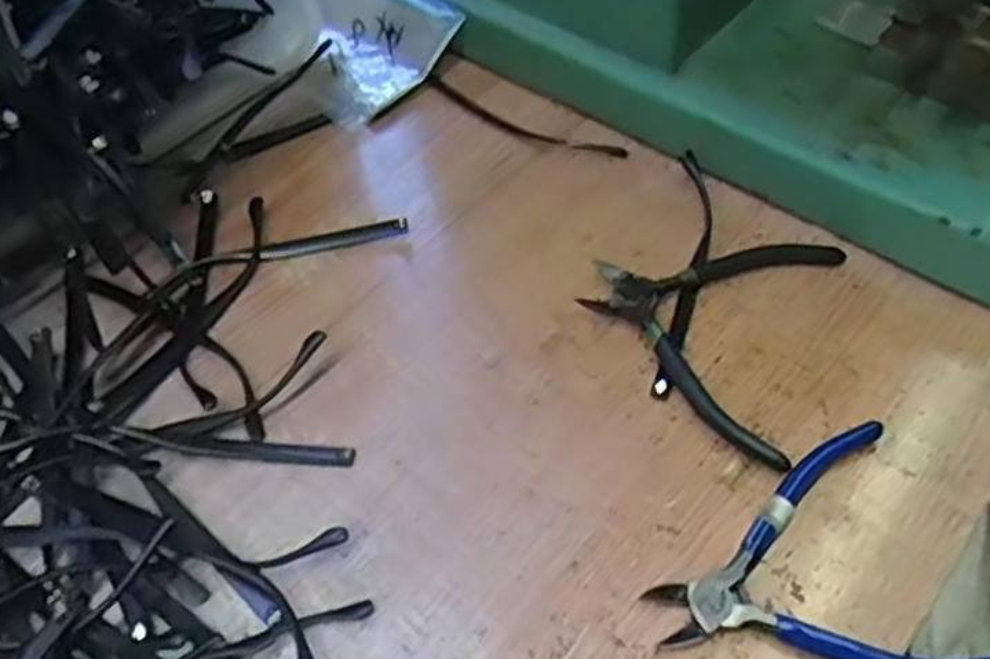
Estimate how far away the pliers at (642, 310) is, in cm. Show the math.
Edges: (594, 264), (842, 262)
True size parallel to the image plane ≈ 11.4 cm
Apparent size = √((842 − 594)² + (264 − 262)²) = 248 px
Focal length ≈ 890 px
Distance from the camera = focal length × true size ÷ apparent size = 890 × 11.4 ÷ 248 = 40.9 cm
